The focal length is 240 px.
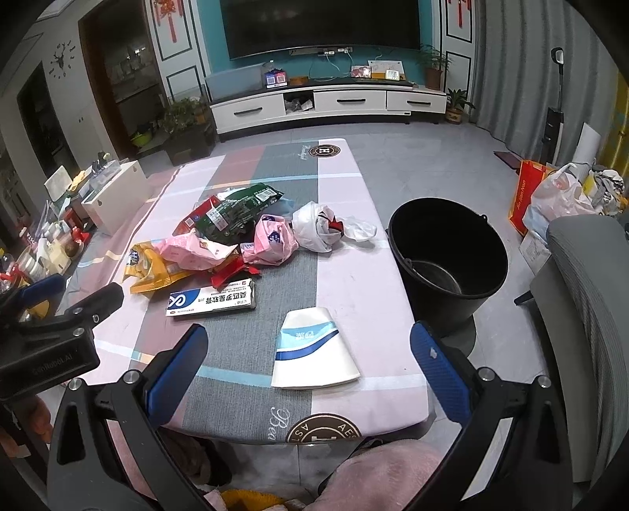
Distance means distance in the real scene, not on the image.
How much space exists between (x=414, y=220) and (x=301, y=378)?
367 millimetres

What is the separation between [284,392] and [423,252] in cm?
40.2

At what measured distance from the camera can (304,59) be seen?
60.56 inches

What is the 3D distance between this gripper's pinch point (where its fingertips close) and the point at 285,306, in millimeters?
180

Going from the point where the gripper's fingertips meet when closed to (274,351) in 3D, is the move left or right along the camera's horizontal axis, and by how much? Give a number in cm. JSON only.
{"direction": "left", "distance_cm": 4.6}

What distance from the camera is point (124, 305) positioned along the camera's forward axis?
35.5 cm

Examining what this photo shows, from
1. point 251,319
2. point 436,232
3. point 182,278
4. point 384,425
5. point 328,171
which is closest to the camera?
point 384,425

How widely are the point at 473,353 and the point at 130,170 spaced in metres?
1.128

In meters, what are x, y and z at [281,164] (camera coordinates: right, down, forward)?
(-0.076, -0.232, 0.577)

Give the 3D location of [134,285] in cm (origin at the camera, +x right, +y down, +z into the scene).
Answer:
(-27.8, 4.4, 30.4)

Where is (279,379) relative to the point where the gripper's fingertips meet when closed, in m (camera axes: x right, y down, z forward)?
(-0.037, 0.101, 0.117)

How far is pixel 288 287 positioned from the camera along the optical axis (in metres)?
0.315

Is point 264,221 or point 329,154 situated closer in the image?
point 264,221

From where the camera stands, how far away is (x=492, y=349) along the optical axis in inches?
23.14

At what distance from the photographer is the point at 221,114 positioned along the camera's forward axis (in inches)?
63.72

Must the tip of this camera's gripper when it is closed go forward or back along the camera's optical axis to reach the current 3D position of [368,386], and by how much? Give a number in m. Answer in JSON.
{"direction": "forward", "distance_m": 0.113}

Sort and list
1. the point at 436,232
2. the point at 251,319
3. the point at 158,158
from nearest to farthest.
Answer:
the point at 251,319
the point at 436,232
the point at 158,158

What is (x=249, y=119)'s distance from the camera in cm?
169.7

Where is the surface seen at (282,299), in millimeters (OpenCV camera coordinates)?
(-38, 55, 310)

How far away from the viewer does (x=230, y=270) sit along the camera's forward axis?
1.062 ft

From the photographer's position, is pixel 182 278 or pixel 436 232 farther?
pixel 436 232

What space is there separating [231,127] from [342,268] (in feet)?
6.287

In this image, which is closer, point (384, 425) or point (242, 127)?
point (384, 425)

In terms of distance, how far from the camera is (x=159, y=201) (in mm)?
545

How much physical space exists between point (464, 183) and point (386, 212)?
619 mm

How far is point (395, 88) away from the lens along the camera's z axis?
1539 mm

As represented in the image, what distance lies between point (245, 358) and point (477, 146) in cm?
217.1
